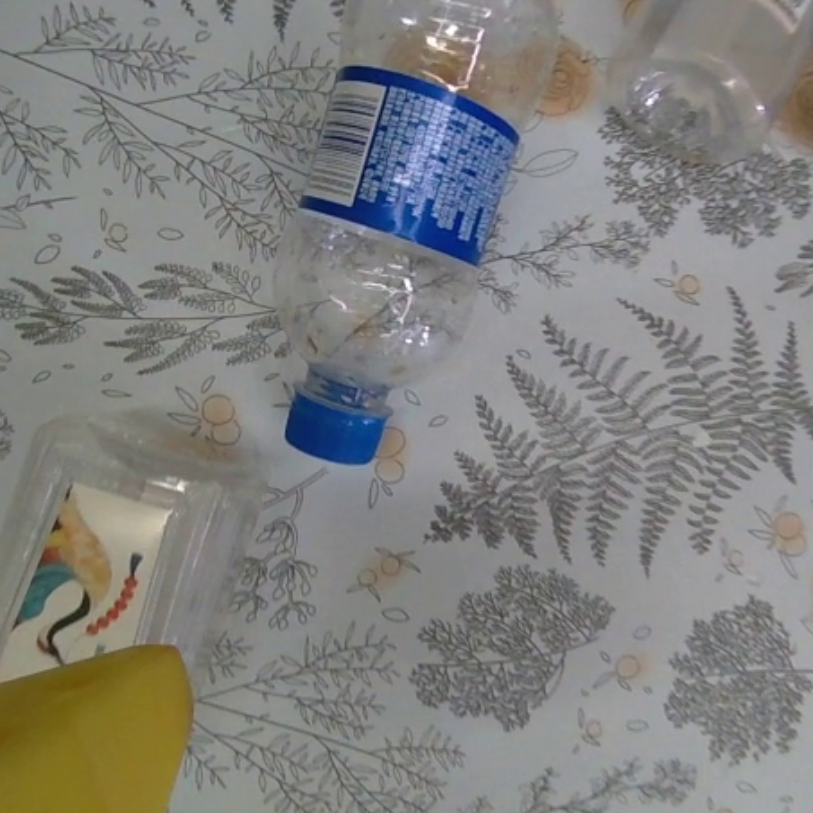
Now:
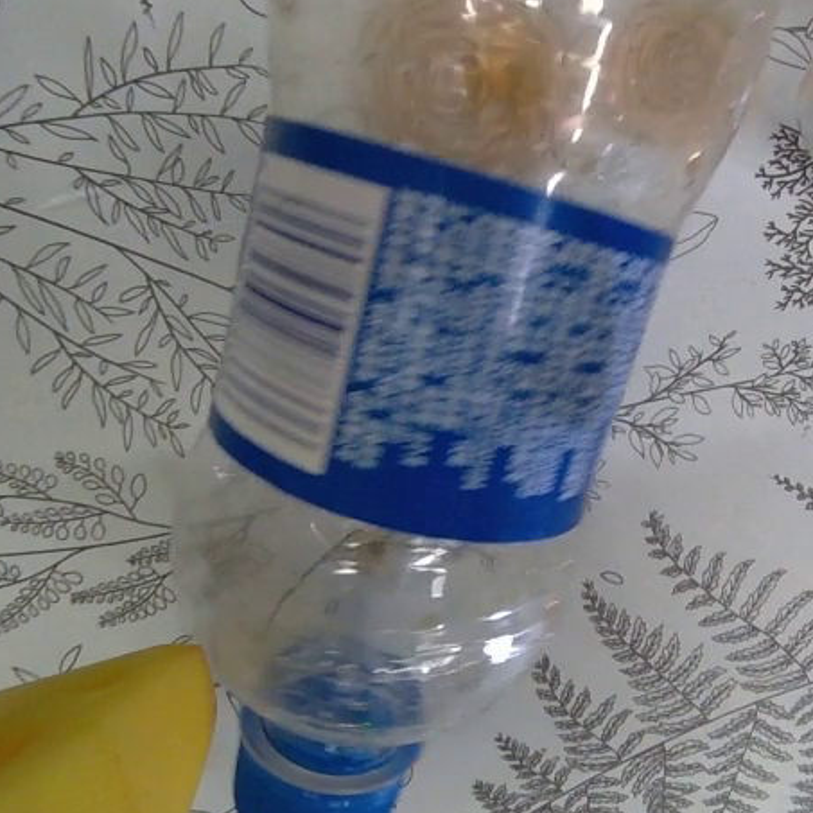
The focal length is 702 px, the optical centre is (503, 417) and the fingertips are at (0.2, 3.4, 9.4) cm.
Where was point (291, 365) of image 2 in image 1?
[342, 162]
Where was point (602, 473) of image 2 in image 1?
[516, 290]
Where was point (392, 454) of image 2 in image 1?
[382, 196]
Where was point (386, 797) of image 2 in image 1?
[373, 423]
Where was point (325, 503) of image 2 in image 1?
[351, 218]
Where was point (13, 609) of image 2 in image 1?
[179, 351]
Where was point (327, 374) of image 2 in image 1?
[357, 163]
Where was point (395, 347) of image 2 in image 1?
[385, 149]
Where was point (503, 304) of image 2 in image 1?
[429, 133]
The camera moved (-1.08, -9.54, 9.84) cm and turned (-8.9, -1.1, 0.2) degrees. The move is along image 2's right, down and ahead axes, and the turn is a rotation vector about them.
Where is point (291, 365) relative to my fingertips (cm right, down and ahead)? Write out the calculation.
Same point in image 1: (342, 162)
Lens distortion: small
Corrected for the turn = (342, 162) rotated by (8.9, 1.1, -0.2) degrees = (344, 32)
Parallax in y = 32 − 365 = -333 px
Pixels from centre = 32 − 417 = -385 px
Depth = (focal length × move down − pixels from centre × move ahead) / parallax = (702 × (-9.54) − (-385) × 9.84) / (-333) = (-6697.08 − (-3788.4)) / (-333) = -2908.68 / (-333) = 8.7 cm
Right of the camera = (x − centre x) × depth / focal length = (291 − 503) × 8.7 / 702 = -2.6 cm
Down from the camera = (y − centre y) × depth / focal length = (365 − 417) × 8.7 / 702 = -0.6 cm
Offset = (right, down, depth) − fingertips = (-2.6, -0.6, 8.7) − (0.2, 3.4, 9.4) = (-2.8, -4.0, -0.7) cm
Between the fingers? no
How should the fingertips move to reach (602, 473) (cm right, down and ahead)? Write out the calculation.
Same point in image 1: (516, 290)
Lens distortion: small
Corrected for the turn = (516, 290) rotated by (8.9, 1.1, -0.2) degrees = (530, 173)
Parallax in y = 173 − 473 = -300 px
Pixels from centre = 173 − 417 = -244 px
Depth = (focal length × move down − pixels from centre × move ahead) / parallax = (702 × (-9.54) − (-244) × 9.84) / (-300) = (-6697.08 − (-2400.96)) / (-300) = -4296.12 / (-300) = 14.3 cm
Right of the camera = (x − centre x) × depth / focal length = (602 − 503) × 14.3 / 702 = 2.0 cm
Down from the camera = (y − centre y) × depth / focal length = (473 − 417) × 14.3 / 702 = 1.1 cm
Offset = (right, down, depth) − fingertips = (2.0, 1.1, 14.3) − (0.2, 3.4, 9.4) = (1.8, -2.3, 4.9) cm
Between the fingers? no
